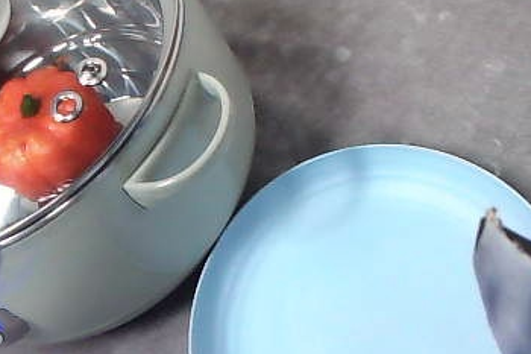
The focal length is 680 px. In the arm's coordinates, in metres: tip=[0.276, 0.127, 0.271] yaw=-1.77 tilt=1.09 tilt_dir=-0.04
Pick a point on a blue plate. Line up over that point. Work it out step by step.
Blue plate: pixel (340, 321)
Going straight down, the gripper lands: below the picture
Offset right in the picture ≈ -0.017 m
Offset up in the picture ≈ 0.082 m
Picture right, in the arm's axes = (cos(yaw), sin(yaw)) = (cos(-1.77), sin(-1.77)) = (-0.198, -0.980)
Picture up, in the arm's axes = (-sin(yaw), cos(yaw)) = (0.980, -0.198)
Move = offset right × picture right + offset up × picture up = -0.017 × (-0.198, -0.980) + 0.082 × (0.980, -0.198) = (0.084, 0.000) m
Target = tip + move = (0.276, 0.127) + (0.084, 0.000) = (0.360, 0.127) m
Length of the move = √(0.084² + 0.000²) = 0.084 m
Already lined up (within 0.02 m)? 0.084 ≥ 0.02, so no
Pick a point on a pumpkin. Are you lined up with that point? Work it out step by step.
Pumpkin: pixel (47, 126)
Going straight down, the gripper lands: below the picture
Offset right in the picture ≈ -0.161 m
Offset up in the picture ≈ 0.176 m
Picture right, in the arm's axes = (cos(yaw), sin(yaw)) = (cos(-1.77), sin(-1.77)) = (-0.198, -0.980)
Picture up, in the arm's axes = (-sin(yaw), cos(yaw)) = (0.980, -0.198)
Move = offset right × picture right + offset up × picture up = -0.161 × (-0.198, -0.980) + 0.176 × (0.980, -0.198) = (0.204, 0.123) m
Target = tip + move = (0.276, 0.127) + (0.204, 0.123) = (0.480, 0.250) m
Length of the move = √(0.204² + 0.123²) = 0.238 m
Lined up (within 0.02 m)? 0.238 ≥ 0.02, so no
